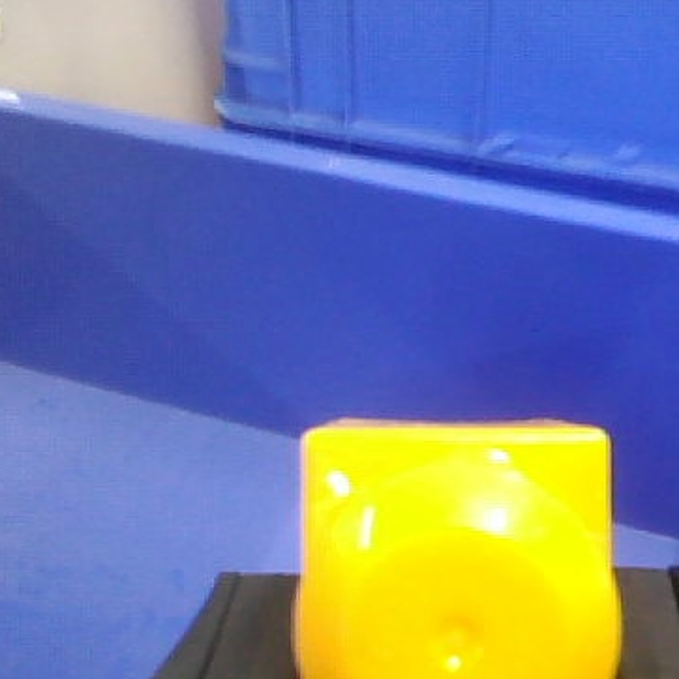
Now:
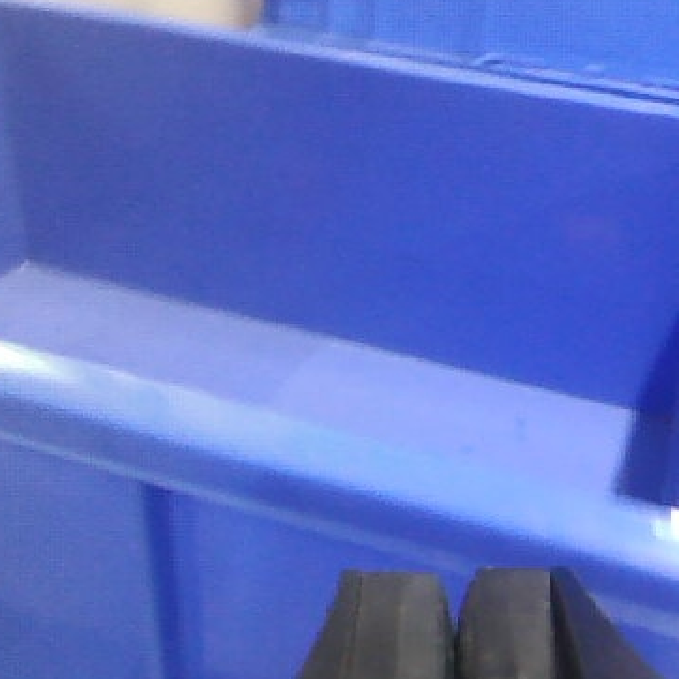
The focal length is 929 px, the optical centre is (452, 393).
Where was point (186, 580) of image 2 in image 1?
out of view
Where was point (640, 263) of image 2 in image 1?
out of view
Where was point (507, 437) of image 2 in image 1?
hidden
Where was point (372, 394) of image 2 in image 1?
hidden
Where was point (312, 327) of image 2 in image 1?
hidden
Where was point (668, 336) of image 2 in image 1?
out of view
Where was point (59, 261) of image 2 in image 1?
[29, 363]
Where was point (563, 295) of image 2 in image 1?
hidden
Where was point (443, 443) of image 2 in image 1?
hidden
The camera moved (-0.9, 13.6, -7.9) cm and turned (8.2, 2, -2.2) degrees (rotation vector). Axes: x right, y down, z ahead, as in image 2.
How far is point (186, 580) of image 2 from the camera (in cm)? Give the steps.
In image 1: out of view, so can't triangulate
Estimated depth ≈ 22.8 cm
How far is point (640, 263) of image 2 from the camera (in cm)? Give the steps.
In image 1: out of view, so can't triangulate
Estimated depth ≈ 49.4 cm
